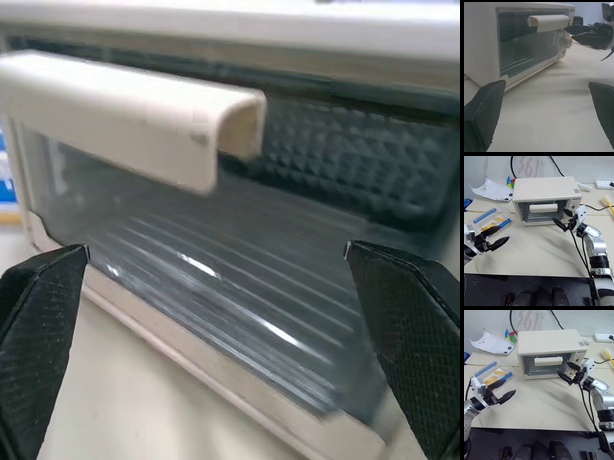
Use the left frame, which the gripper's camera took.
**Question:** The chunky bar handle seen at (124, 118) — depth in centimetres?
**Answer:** ~13 centimetres.

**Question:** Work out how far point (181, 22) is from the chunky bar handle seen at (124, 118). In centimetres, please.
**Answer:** ~4 centimetres.

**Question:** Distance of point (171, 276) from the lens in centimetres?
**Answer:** ~27 centimetres.

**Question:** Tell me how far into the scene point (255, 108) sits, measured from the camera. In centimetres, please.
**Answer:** ~13 centimetres.

